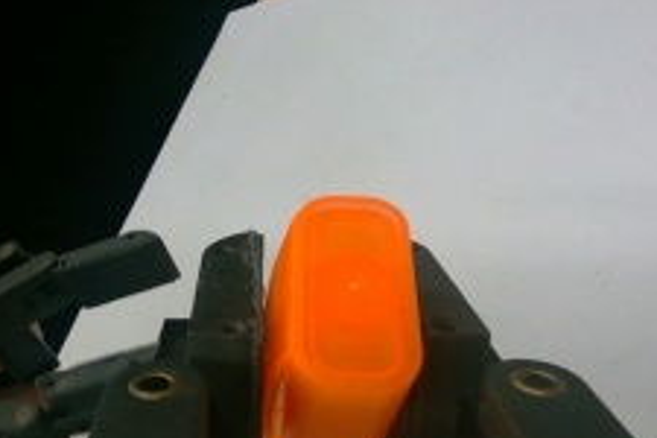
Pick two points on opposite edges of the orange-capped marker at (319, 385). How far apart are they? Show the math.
Real size ≈ 1.7 cm
Edge pixels: (264, 385), (410, 385)
Size in pixels = 410 - 264 = 146 px
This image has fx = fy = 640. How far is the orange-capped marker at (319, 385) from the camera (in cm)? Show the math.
Distance from the camera = focal length * real size / size in pixels = 640 * 1.7 / 146 = 7.5 cm
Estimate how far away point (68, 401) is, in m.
0.192
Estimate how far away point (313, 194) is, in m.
0.376
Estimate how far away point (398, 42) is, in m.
0.381
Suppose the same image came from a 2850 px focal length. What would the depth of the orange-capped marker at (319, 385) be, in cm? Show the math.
Distance from the camera = focal length * real size / size in pixels = 2850 * 1.7 / 146 = 33.2 cm
